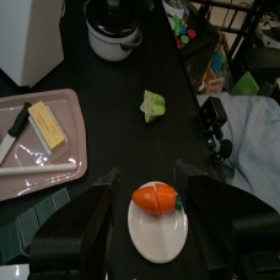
depth of the starfruit at pixel (154, 105)
Answer in inches.
12.4
Answer this for the image: the pot at pixel (113, 37) closer to the camera than the carrot at pixel (156, 199)? (yes/no)
no
Camera-to-white plate at pixel (156, 237) range, in inches?
9.8
From the camera's point of view, is the pink tray at pixel (41, 181) or the spot at (273, 252) farther away?
pink tray at pixel (41, 181)
Please determine how far apart the spot at (79, 167) and the carrot at pixel (156, 199) are. Answer in inches.
4.4
Tell me the distance from the camera to the spot at (173, 265). Answer in inches.
9.7
What's the depth of the spot at (270, 71) in this frame, in inches?
25.0
Which one is closer to the lens, the spot at (273, 224) or the spot at (79, 167), in this image?
spot at (273, 224)
